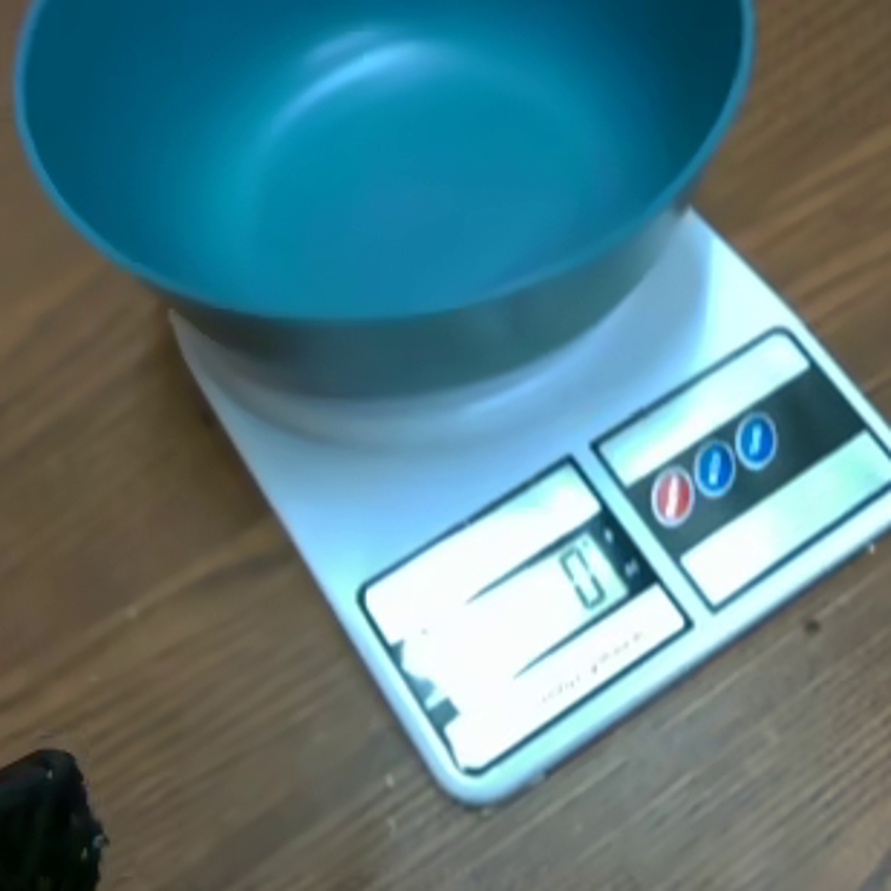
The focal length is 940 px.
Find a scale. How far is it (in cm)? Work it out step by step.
Position in the image: (560, 517)
Opposite edges: (316, 574), (773, 293)
Size in the image = √((773 − 316)² + (574 − 293)²) = 536 px
Real size ≈ 15.0 cm
Distance = focal length × real size / size in the image = 940 × 15.0 / 536 = 26.3 cm
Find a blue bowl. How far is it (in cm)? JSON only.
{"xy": [373, 142], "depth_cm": 28.1}
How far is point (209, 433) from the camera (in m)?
0.285
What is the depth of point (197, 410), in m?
0.289
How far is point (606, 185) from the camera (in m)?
0.269
